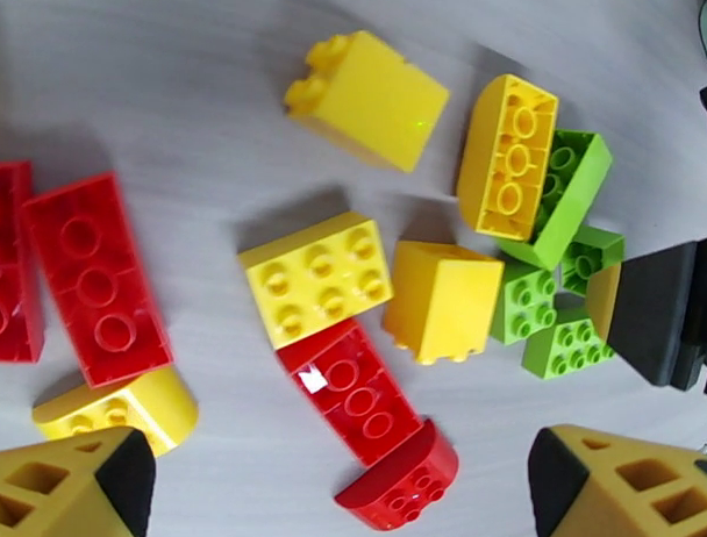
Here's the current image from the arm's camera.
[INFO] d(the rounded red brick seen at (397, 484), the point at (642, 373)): 12.1 centimetres.
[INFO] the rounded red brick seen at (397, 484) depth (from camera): 21.2 centimetres.
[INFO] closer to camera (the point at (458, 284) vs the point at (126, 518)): The point at (126, 518).
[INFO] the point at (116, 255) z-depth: 13.5 centimetres.
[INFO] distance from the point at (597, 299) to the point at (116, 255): 19.6 centimetres.
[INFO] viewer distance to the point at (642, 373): 17.5 centimetres.
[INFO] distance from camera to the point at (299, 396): 20.1 centimetres.
